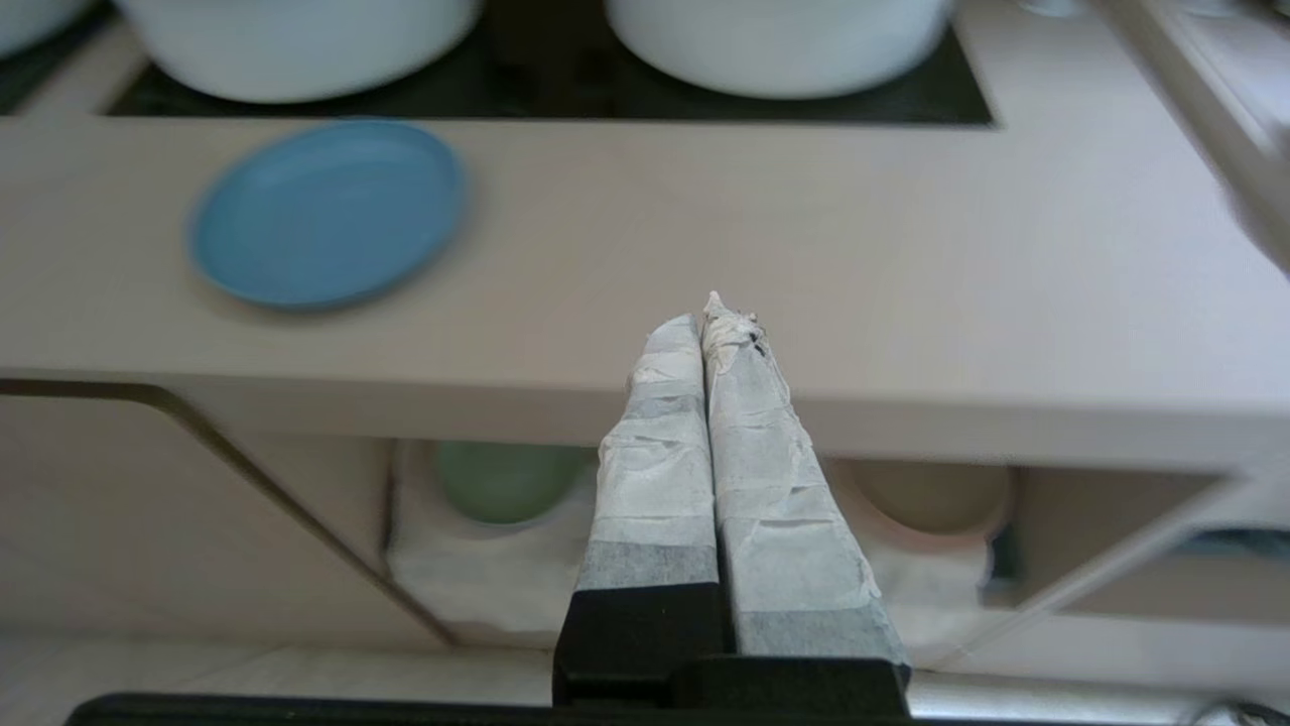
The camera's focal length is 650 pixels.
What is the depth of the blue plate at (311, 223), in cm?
44.0
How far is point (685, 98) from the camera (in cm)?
54.7
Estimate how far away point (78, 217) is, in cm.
48.3
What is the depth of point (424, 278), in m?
0.438
